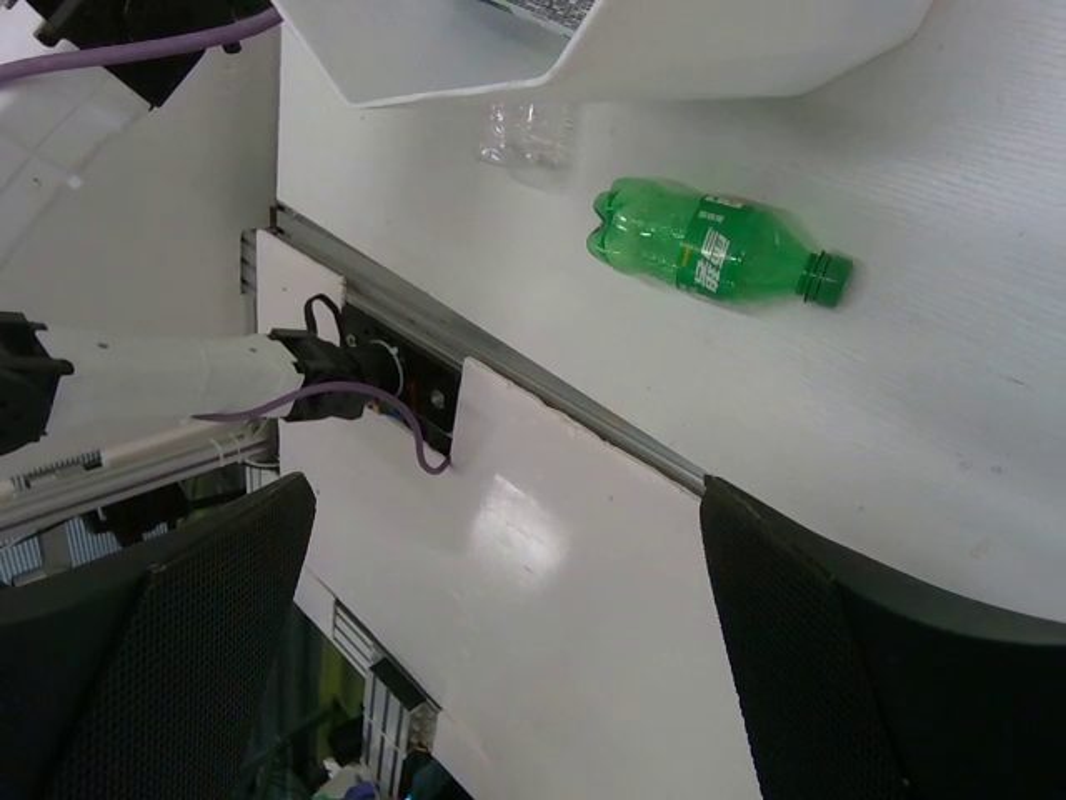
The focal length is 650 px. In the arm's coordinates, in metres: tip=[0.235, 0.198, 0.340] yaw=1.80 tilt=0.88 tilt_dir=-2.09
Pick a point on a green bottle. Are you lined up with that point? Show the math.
Green bottle: at (723, 249)
Going straight down, the gripper lands at: (894, 305)
Gap right in the picture ≈ -0.084 m
Gap up in the picture ≈ 0.030 m
Picture right, in the arm's axes = (cos(yaw), sin(yaw)) = (cos(1.80), sin(1.80)) = (-0.227, 0.974)
Picture up, in the arm's axes = (-sin(yaw), cos(yaw)) = (-0.974, -0.227)
Move = gap right × picture right + gap up × picture up = -0.084 × (-0.227, 0.974) + 0.030 × (-0.974, -0.227) = (-0.010, -0.089) m
New position = tip + move = (0.235, 0.198) + (-0.010, -0.089) = (0.225, 0.109) m
Length of the move = √((-0.010)² + (-0.089)²) = 0.090 m
Lined up (within 0.02 m)? 0.090 ≥ 0.02, so no
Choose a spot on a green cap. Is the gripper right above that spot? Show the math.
Green cap: at (826, 274)
Going straight down, the gripper lands at: (894, 305)
Gap right in the picture ≈ -0.034 m
Gap up in the picture ≈ 0.018 m
Picture right, in the arm's axes = (cos(yaw), sin(yaw)) = (cos(1.80), sin(1.80)) = (-0.227, 0.974)
Picture up, in the arm's axes = (-sin(yaw), cos(yaw)) = (-0.974, -0.227)
Move = gap right × picture right + gap up × picture up = -0.034 × (-0.227, 0.974) + 0.018 × (-0.974, -0.227) = (-0.010, -0.037) m
New position = tip + move = (0.235, 0.198) + (-0.010, -0.037) = (0.225, 0.161) m
Length of the move = √((-0.010)² + (-0.037)²) = 0.038 m
Lined up (within 0.02 m)? 0.038 ≥ 0.02, so no
